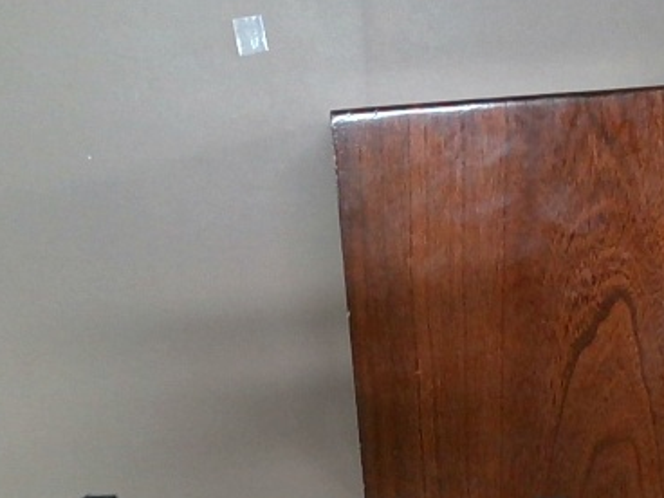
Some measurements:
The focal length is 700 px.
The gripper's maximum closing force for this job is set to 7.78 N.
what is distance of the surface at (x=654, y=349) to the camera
0.399 m

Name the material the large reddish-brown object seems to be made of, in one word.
Wood

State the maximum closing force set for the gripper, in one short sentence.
The maximum closing force is 7.78 N.

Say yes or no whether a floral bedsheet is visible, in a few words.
No, there isn't one.

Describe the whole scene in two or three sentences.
A glossy reddish-brown panel with visible grain fills the lower right of the view, against a plain grey-beige surface. A small, shiny, whitish patch sits on that surface near the top, and a tiny dark bit shows at the bottom left edge.

